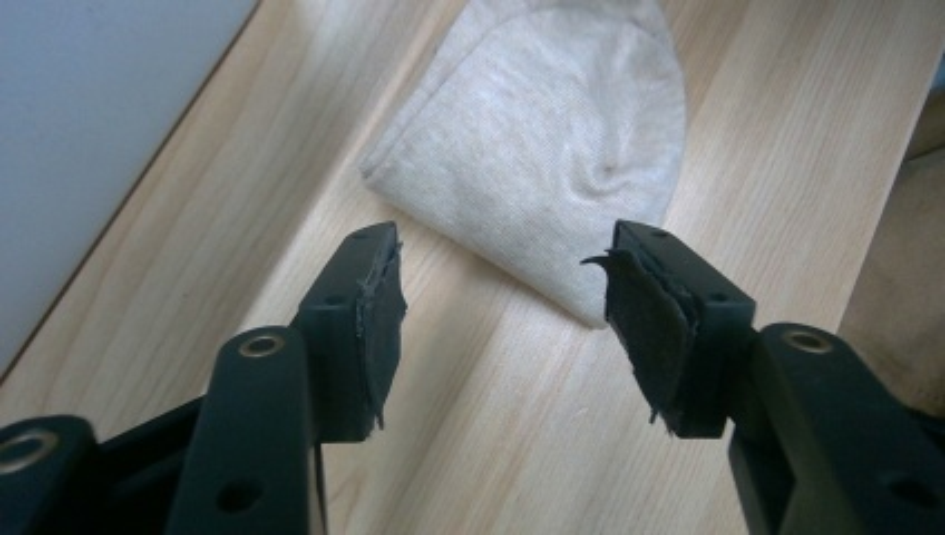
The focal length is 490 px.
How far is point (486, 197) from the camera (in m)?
0.129
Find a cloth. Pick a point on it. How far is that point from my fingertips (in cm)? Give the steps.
Where the fingertips would meet: pixel (494, 246), depth ≈ 10.8 cm
Cloth: pixel (527, 152), depth ≈ 12.9 cm
Ahead = object depth - fingertip depth = 12.9 - 10.8 = 2.1 cm
Right of the fingertips ≈ 1.0 cm
Down from the fingertips ≈ -2.6 cm
Distance = √(ahead² + right² + down²) = √(2.1² + 1.0² + (-2.6)²) = 3.5 cm
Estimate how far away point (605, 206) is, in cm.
13.5
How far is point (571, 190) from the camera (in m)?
0.134
